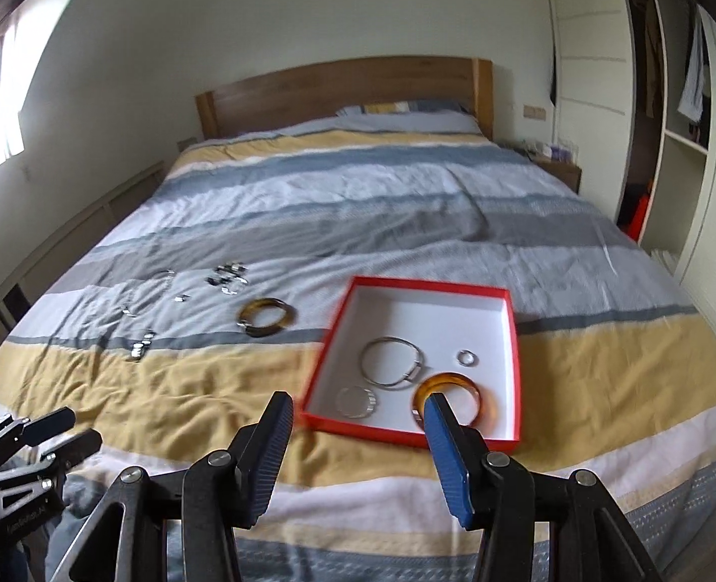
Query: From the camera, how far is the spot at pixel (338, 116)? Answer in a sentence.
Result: The spot at pixel (338, 116) lies at roughly 154 centimetres from the camera.
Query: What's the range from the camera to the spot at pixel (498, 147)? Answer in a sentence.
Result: The camera is separated from the spot at pixel (498, 147) by 116 centimetres.
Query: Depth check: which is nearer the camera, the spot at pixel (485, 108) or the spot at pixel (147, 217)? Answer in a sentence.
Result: In this photo, of the spot at pixel (485, 108) and the spot at pixel (147, 217), the one closer to the camera is the spot at pixel (147, 217).
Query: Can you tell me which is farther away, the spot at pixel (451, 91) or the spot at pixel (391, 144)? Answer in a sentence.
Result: From the camera's viewpoint, the farther of the spot at pixel (451, 91) and the spot at pixel (391, 144) is the spot at pixel (451, 91).
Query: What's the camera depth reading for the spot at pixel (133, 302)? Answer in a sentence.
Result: The z-distance from the camera to the spot at pixel (133, 302) is 49 centimetres.
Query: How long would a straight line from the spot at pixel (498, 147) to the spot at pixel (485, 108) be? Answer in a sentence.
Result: Going straight from the spot at pixel (498, 147) to the spot at pixel (485, 108) covers 63 centimetres.
